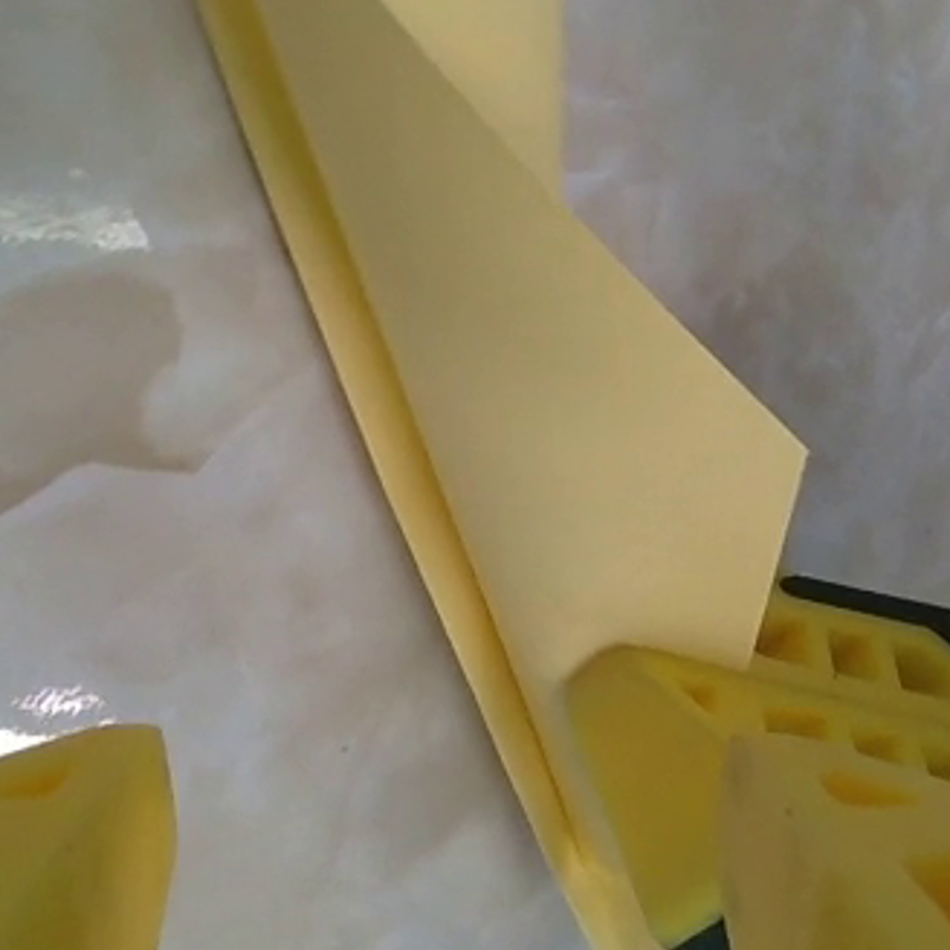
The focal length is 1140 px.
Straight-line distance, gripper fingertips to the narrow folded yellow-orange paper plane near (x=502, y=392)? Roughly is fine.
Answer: 6 cm.
